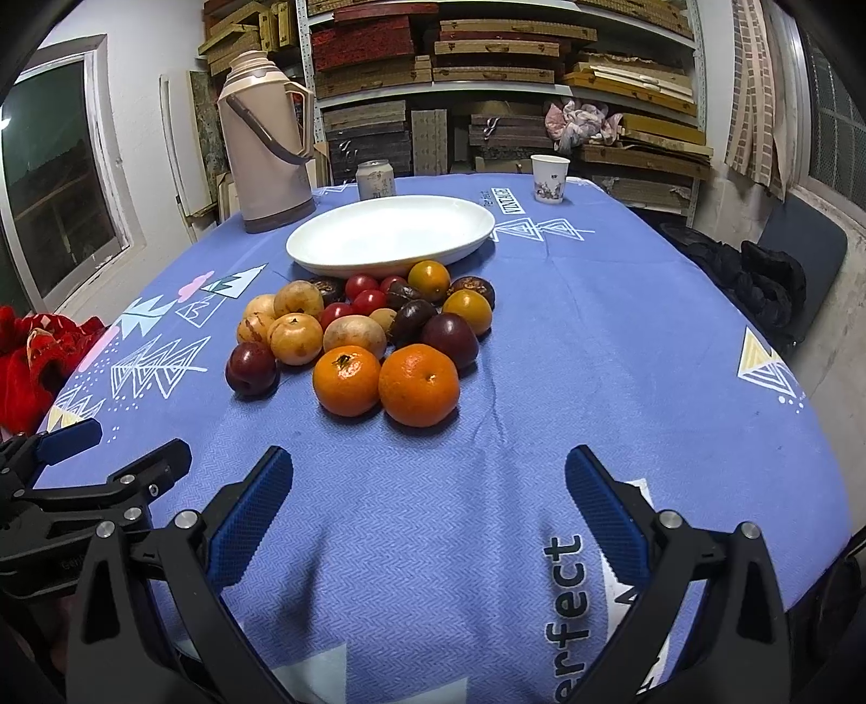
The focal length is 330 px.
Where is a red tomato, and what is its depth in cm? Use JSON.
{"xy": [368, 301], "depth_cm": 27.1}
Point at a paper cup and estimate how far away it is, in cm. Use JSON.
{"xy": [548, 169], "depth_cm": 48.7}
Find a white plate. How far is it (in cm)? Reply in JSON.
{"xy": [377, 238], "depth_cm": 42.3}
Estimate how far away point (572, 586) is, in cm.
11.3
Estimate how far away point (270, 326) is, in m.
0.24
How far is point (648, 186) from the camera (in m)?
1.14
